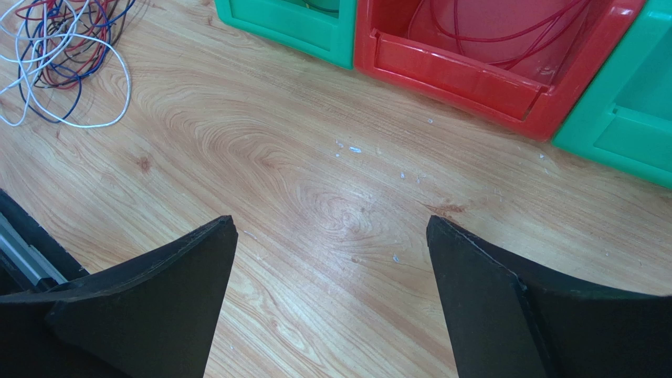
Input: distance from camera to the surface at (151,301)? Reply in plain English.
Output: From where the picture was taken, the surface at (151,301) is about 8.2 cm away.
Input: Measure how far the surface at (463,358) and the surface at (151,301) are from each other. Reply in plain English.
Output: The surface at (151,301) lies at a distance from the surface at (463,358) of about 9.6 cm.
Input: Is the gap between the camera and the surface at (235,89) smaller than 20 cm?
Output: no
